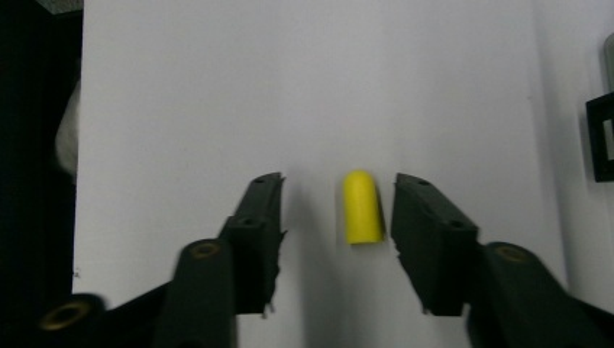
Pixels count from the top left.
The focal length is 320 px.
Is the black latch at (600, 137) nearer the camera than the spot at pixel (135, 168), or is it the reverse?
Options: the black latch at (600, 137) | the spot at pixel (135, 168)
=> the black latch at (600, 137)
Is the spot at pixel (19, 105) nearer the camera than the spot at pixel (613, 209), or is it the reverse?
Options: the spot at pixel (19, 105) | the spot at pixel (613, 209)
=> the spot at pixel (613, 209)
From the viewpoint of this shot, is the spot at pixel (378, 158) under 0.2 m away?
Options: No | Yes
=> Yes
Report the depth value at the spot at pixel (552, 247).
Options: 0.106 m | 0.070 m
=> 0.106 m
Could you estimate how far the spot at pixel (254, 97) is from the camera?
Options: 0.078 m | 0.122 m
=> 0.122 m
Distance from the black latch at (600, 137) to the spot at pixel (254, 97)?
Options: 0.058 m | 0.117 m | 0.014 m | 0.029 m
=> 0.117 m
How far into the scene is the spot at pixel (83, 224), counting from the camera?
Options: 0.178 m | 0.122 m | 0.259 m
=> 0.122 m
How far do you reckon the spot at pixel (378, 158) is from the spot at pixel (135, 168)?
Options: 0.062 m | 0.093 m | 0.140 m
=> 0.093 m
